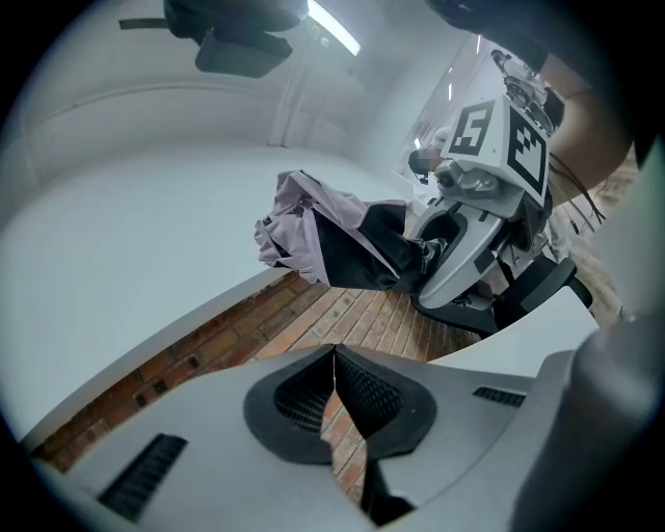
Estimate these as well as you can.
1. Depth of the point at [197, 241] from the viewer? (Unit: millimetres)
About 355mm from the camera.
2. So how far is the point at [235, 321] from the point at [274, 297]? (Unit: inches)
Straight line: 6.0in.
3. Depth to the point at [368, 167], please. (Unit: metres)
Estimated at 2.451m.
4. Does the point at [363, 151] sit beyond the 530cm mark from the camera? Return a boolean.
false
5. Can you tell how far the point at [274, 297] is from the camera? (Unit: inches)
The point at [274, 297] sits about 20.4in away.
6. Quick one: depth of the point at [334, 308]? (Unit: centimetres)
Depth: 58.5cm.
